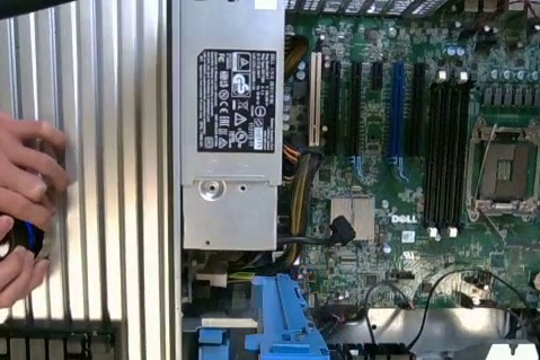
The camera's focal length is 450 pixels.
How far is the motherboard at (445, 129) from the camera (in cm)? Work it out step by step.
Physical size ≈ 25.6 cm
Endpoints: (445, 11), (445, 271)
Apparent size = 271 − 11 = 260 px
Depth = focal length × physical size / apparent size = 450 × 25.6 / 260 = 44.3 cm
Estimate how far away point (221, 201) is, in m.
0.295
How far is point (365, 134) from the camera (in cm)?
43.9
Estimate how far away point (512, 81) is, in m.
0.436
